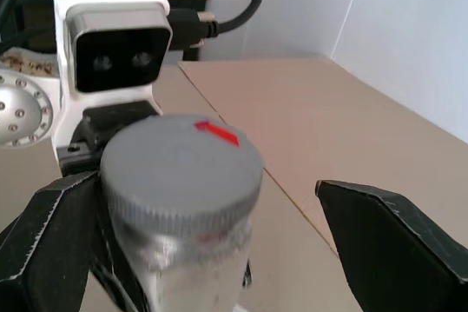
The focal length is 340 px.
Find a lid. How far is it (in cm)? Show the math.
Pixel: (181, 169)
Edge pixels: (102, 175), (262, 175)
Span in pixels = 262 - 102 = 160 px
Physical span ≈ 4.6 cm
Depth = focal length * physical span / span in pixels = 340 * 4.6 / 160 = 9.8 cm
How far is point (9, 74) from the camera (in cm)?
20.8
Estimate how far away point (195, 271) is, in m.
0.100
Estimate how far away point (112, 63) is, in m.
0.145
